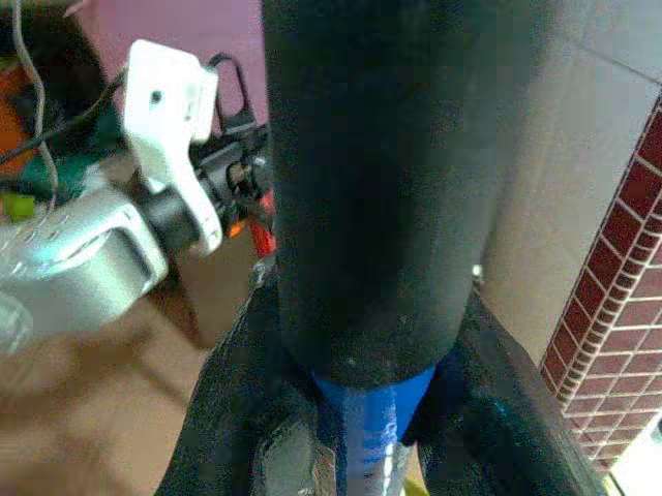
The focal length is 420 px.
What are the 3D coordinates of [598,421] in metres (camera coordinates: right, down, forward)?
(0.381, 0.255, 0.596)

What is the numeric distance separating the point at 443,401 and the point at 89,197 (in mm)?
224

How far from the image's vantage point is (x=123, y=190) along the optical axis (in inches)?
9.14

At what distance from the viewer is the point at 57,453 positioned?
851 mm

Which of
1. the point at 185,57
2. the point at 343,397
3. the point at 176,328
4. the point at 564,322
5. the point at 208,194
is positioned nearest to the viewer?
the point at 343,397

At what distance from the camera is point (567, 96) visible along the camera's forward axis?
0.570 metres

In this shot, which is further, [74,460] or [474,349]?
[74,460]

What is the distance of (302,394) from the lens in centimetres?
6.0

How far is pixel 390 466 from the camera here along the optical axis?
0.074m

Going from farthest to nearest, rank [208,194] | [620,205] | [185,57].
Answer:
1. [620,205]
2. [208,194]
3. [185,57]

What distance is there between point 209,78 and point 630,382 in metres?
0.608

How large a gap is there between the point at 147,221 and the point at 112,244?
0.85 inches

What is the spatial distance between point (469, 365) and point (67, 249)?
21.0 cm

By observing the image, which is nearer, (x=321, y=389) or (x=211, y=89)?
(x=321, y=389)

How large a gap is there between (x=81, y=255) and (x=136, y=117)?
0.075 metres

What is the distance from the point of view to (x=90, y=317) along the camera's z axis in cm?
23.0

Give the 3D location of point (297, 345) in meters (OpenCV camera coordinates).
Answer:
(-0.005, 0.015, 0.061)

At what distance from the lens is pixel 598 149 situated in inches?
19.77

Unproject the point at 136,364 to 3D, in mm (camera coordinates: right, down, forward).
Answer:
(-451, 282, 969)

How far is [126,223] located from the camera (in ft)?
0.730

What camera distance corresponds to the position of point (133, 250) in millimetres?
233

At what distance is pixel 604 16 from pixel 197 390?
60.4 cm

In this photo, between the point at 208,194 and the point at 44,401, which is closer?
the point at 208,194
